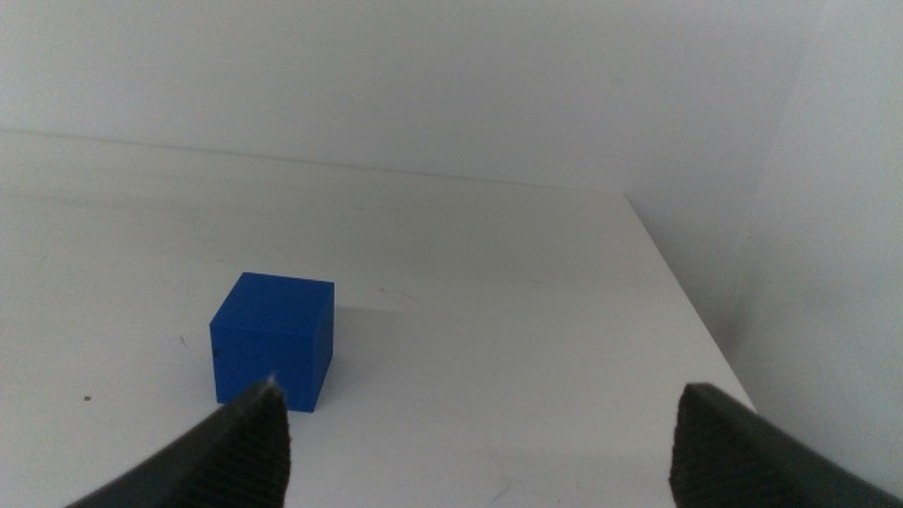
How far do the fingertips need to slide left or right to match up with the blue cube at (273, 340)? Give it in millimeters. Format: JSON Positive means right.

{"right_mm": -96}

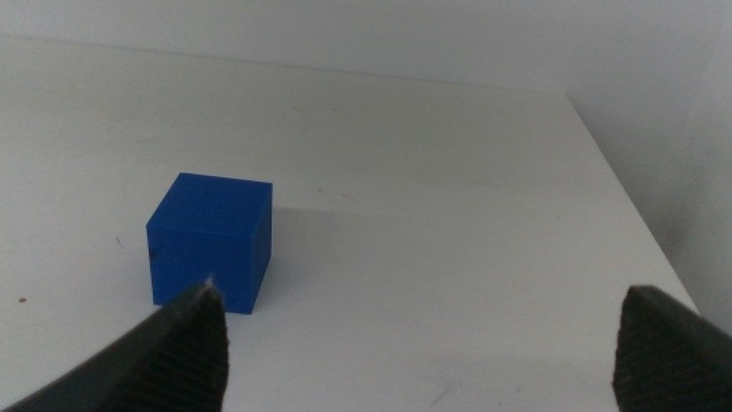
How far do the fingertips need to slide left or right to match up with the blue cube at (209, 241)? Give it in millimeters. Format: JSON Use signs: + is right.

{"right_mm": -97}

